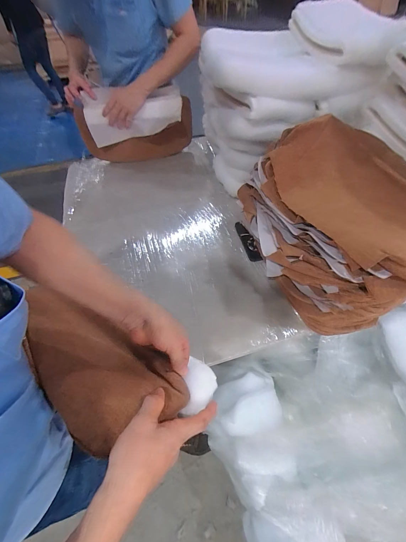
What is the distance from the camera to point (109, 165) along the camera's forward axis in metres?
1.007

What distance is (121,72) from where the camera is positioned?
85.6 cm

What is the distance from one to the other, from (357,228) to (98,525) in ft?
1.837

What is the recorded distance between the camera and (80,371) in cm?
35.7

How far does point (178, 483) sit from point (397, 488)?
0.806 metres

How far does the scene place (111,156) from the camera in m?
0.972

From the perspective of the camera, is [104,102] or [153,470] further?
[104,102]

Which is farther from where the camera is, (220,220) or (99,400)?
(220,220)

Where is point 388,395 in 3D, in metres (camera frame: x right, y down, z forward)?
(0.544, 0.364, 0.684)

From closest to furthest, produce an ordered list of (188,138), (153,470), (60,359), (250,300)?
(153,470)
(60,359)
(250,300)
(188,138)

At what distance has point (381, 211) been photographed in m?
0.479

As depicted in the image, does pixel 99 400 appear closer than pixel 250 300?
Yes

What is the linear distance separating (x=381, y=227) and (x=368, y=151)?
0.827ft

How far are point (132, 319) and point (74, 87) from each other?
3.120 ft

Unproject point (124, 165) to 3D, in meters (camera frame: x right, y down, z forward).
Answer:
(-0.337, -0.455, 1.005)

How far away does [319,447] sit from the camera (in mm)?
729

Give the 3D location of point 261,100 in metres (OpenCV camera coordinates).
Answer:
(0.155, -0.451, 0.618)

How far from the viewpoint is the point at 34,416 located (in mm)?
321

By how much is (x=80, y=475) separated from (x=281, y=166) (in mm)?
783

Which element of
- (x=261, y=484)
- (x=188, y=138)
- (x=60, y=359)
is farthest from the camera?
(x=188, y=138)

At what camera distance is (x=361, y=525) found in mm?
686

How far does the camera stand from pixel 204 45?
0.761 meters

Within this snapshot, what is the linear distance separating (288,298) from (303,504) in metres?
0.665
